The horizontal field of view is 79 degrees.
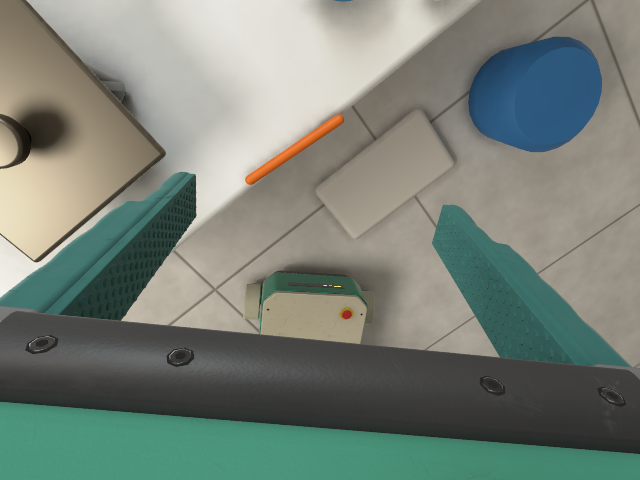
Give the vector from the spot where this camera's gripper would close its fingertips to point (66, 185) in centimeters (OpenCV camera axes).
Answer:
(-30.5, -5.0, 26.1)

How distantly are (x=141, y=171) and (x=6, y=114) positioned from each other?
149mm

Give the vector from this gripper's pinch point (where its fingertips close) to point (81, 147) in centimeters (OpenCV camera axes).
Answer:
(-27.8, -9.2, 24.7)

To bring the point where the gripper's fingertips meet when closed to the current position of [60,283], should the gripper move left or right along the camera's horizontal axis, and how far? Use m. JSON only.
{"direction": "left", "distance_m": 0.067}

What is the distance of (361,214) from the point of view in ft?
4.533

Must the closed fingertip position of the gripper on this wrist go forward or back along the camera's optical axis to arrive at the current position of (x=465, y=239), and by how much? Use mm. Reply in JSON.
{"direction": "back", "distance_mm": 34}

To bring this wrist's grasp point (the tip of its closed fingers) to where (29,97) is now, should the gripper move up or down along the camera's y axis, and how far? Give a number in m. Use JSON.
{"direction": "up", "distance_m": 0.142}

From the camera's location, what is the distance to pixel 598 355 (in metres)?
0.104

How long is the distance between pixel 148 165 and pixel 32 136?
127mm

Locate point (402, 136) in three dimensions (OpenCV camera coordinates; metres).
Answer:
(0.275, -0.344, 1.295)

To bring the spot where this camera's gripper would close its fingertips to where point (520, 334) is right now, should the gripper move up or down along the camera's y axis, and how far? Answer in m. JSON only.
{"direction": "down", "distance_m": 0.046}

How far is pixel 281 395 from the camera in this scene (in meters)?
0.066

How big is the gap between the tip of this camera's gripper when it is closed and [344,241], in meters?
1.253

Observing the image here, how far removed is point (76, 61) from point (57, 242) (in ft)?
0.722

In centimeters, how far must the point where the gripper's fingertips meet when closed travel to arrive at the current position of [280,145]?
41.6

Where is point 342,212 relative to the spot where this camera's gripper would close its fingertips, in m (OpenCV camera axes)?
(0.080, -0.081, 1.163)

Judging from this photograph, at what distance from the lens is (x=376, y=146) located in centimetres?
130.0

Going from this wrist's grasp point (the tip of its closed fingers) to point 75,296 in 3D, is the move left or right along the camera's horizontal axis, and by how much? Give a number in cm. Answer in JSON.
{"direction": "left", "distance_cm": 6.2}

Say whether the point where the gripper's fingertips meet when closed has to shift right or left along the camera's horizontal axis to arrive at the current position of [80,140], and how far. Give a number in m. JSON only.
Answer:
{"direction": "left", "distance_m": 0.278}

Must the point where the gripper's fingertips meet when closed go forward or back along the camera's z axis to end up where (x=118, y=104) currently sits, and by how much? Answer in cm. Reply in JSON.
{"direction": "forward", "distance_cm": 23.6}
